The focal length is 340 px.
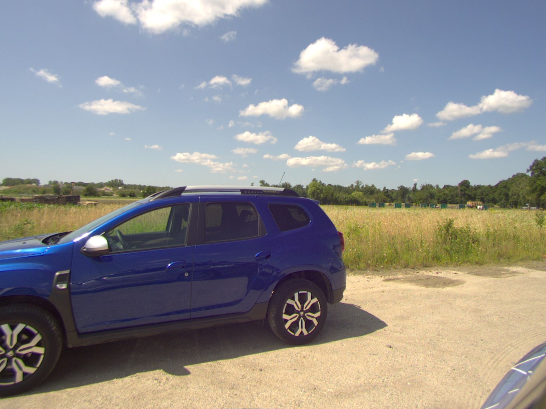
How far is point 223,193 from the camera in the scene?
3708 mm

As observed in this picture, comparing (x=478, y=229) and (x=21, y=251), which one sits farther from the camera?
(x=478, y=229)

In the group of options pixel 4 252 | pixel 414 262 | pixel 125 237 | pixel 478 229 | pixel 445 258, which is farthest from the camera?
pixel 478 229

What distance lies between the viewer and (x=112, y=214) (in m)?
3.19

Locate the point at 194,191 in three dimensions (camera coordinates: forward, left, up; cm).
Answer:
(381, 91, 14)

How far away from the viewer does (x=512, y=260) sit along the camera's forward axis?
973 centimetres

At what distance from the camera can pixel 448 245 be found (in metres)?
9.65

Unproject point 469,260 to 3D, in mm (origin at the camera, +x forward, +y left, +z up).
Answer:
(9660, -5337, -1476)

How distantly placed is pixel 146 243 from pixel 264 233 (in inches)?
67.6

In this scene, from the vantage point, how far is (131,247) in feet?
14.1

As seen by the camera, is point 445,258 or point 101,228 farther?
point 445,258

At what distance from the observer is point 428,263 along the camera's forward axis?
893cm

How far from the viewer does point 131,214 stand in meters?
3.12

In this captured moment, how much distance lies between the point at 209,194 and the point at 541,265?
9.89 meters

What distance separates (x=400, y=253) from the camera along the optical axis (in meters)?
9.03

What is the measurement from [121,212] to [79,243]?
46 centimetres

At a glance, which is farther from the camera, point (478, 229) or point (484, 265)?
point (478, 229)

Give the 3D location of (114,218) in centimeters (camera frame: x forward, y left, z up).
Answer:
(305, 147, -13)

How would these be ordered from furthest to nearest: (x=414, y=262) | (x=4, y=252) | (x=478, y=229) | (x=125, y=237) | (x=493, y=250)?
(x=478, y=229) → (x=493, y=250) → (x=414, y=262) → (x=125, y=237) → (x=4, y=252)

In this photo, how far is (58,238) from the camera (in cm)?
322

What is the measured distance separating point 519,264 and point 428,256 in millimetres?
2294

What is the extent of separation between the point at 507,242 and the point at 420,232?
10.2 feet

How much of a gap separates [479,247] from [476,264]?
1.55 m
